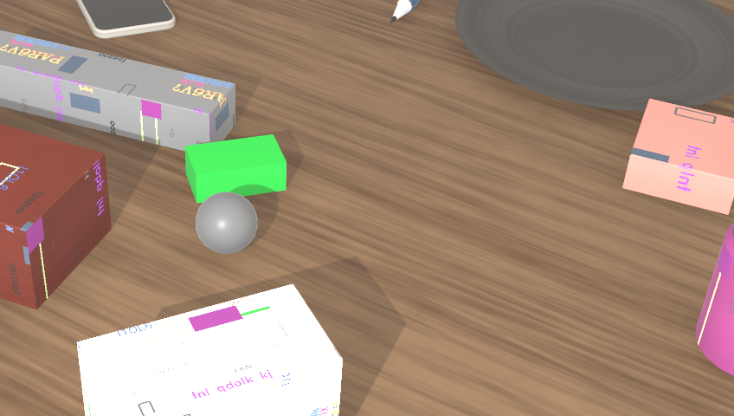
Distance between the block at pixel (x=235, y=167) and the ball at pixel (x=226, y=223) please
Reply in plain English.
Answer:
approx 0.073 m
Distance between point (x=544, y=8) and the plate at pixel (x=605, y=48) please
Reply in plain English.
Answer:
approx 0.082 m
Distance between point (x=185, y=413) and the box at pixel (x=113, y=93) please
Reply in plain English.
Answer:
approx 0.344 m
